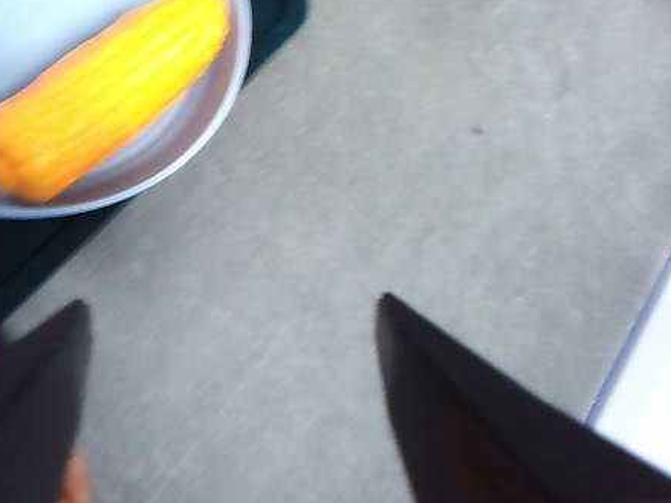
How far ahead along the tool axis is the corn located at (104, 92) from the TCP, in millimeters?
approx. 177 millimeters

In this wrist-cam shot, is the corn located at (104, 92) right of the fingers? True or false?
false

